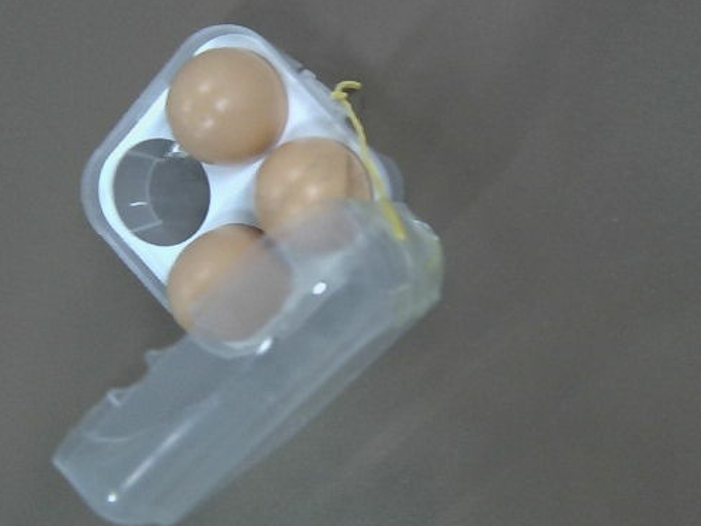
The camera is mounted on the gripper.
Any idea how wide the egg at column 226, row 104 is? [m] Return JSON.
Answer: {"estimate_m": 0.041}
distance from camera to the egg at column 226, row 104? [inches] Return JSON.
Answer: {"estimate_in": 8.7}
